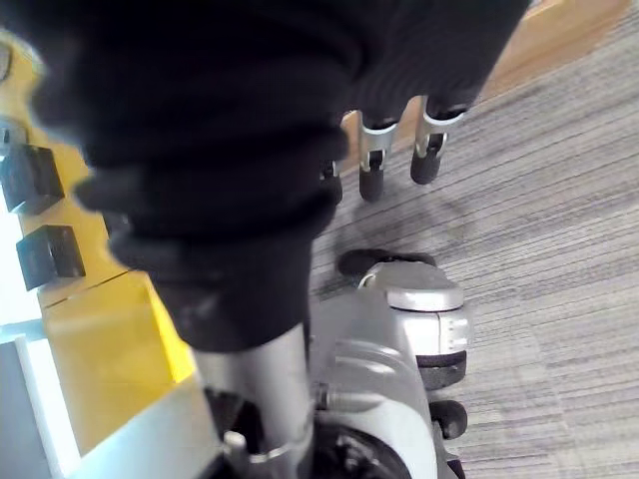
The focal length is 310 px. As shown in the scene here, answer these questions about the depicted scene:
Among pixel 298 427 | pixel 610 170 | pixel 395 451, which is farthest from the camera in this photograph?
pixel 610 170

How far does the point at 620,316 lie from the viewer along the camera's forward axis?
1.646ft

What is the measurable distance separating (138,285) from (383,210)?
44.8 cm

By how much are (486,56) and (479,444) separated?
2.262 ft

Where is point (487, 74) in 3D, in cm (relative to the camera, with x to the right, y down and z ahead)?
(5.2, -5.2, 8.9)

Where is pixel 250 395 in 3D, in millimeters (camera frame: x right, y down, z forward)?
(-14, 37, 83)

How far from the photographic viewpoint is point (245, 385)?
0.267 feet

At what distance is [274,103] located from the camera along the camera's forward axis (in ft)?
0.193

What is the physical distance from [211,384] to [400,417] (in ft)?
0.311

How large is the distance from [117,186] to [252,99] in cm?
3.1

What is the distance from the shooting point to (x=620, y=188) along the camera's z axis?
1.629ft

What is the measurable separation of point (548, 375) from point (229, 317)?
66.5 centimetres

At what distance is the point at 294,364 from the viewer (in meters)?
0.096

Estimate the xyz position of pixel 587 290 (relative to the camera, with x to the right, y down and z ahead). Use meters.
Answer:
(0.464, 0.057, 0.517)

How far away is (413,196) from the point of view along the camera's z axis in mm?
586

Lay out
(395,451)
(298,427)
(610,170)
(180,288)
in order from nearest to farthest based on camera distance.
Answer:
(180,288) < (298,427) < (395,451) < (610,170)

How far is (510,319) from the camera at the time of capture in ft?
1.817

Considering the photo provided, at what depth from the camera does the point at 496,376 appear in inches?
22.28

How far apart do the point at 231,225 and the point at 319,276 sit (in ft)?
1.901

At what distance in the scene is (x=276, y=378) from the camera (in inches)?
3.44

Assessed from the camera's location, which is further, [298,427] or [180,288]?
[298,427]

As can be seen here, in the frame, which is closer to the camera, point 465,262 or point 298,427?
point 298,427

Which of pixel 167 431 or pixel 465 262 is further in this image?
pixel 465 262
